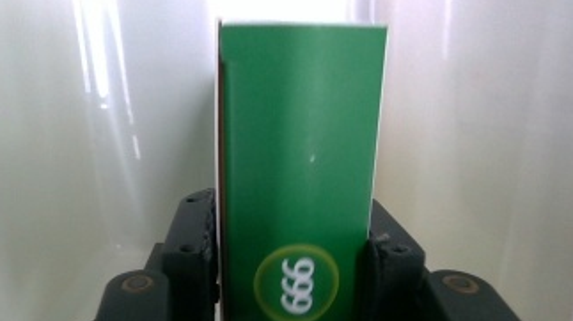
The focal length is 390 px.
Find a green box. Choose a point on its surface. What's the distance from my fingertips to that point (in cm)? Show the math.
Where the fingertips would meet: at (274, 224), depth ~ 11.2 cm
Green box: at (300, 71), depth ~ 6.9 cm
Forward = object depth - fingertip depth = 6.9 - 11.2 = -4.3 cm
Right of the fingertips ~ 0.1 cm
Down from the fingertips ~ -3.0 cm
Total distance = sqrt(forward**2 + right**2 + down**2) = sqrt((-4.3)**2 + 0.1**2 + (-3.0)**2) = 5.2 cm
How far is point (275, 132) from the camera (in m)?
0.072
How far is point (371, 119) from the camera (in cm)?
7.2
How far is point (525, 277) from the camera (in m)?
0.119
